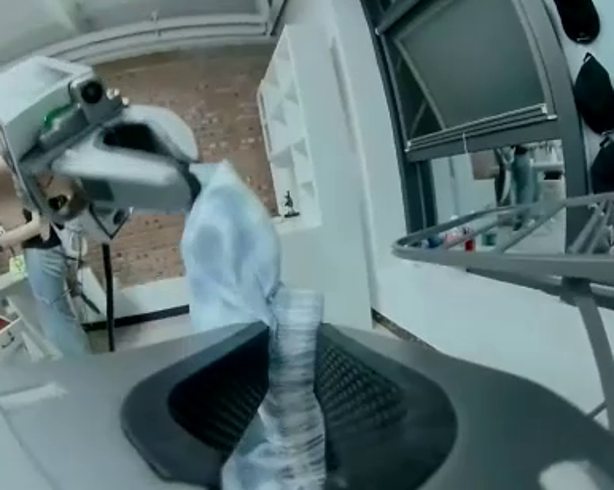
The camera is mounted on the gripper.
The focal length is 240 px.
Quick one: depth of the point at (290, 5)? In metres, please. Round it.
Approximately 1.47 metres.
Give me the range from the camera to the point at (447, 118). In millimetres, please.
Roughly 1230 millimetres from the viewpoint.
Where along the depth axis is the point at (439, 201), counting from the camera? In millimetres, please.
The depth is 1460 millimetres.
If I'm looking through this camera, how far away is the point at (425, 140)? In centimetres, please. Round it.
Close to 117 centimetres.
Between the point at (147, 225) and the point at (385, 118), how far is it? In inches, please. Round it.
Best guess: 83 inches.
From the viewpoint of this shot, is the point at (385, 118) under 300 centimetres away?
yes
